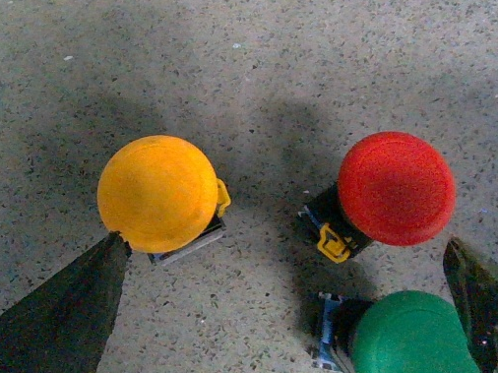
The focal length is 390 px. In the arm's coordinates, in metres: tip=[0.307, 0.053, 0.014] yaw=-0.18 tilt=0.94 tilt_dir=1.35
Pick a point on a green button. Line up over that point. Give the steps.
Green button: at (413, 344)
Going straight down, the gripper lands at: (249, 287)
Gap right in the picture ≈ 0.037 m
Gap up in the picture ≈ -0.024 m
Picture right, in the arm's axes = (cos(yaw), sin(yaw)) = (cos(-0.18), sin(-0.18)) = (0.984, -0.179)
Picture up, in the arm's axes = (-sin(yaw), cos(yaw)) = (0.179, 0.984)
Move = gap right · picture right + gap up · picture up = 0.037 · (0.984, -0.179) + (-0.024) · (0.179, 0.984) = (0.032, -0.030) m
Goal = tip + move = (0.307, 0.053) + (0.032, -0.030) = (0.339, 0.023) m
Length of the move = √(0.032² + (-0.030)²) = 0.044 m
Lined up before the move (within 0.02 m)? 0.044 ≥ 0.02, so no
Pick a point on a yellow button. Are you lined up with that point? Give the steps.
Yellow button: at (157, 192)
Going straight down, the gripper lands at: (249, 287)
Gap right in the picture ≈ -0.035 m
Gap up in the picture ≈ 0.018 m
Picture right, in the arm's axes = (cos(yaw), sin(yaw)) = (cos(-0.18), sin(-0.18)) = (0.984, -0.179)
Picture up, in the arm's axes = (-sin(yaw), cos(yaw)) = (0.179, 0.984)
Move = gap right · picture right + gap up · picture up = -0.035 · (0.984, -0.179) + 0.018 · (0.179, 0.984) = (-0.031, 0.024) m
Goal = tip + move = (0.307, 0.053) + (-0.031, 0.024) = (0.276, 0.077) m
Length of the move = √((-0.031)² + 0.024²) = 0.039 m
Lined up (within 0.02 m)? 0.039 ≥ 0.02, so no
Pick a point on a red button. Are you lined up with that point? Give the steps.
Red button: at (396, 188)
Going straight down, the gripper lands at: (249, 287)
Gap right in the picture ≈ 0.039 m
Gap up in the picture ≈ 0.021 m
Picture right, in the arm's axes = (cos(yaw), sin(yaw)) = (cos(-0.18), sin(-0.18)) = (0.984, -0.179)
Picture up, in the arm's axes = (-sin(yaw), cos(yaw)) = (0.179, 0.984)
Move = gap right · picture right + gap up · picture up = 0.039 · (0.984, -0.179) + 0.021 · (0.179, 0.984) = (0.042, 0.014) m
Goal = tip + move = (0.307, 0.053) + (0.042, 0.014) = (0.349, 0.067) m
Length of the move = √(0.042² + 0.014²) = 0.044 m
Lined up (within 0.02 m)? 0.044 ≥ 0.02, so no
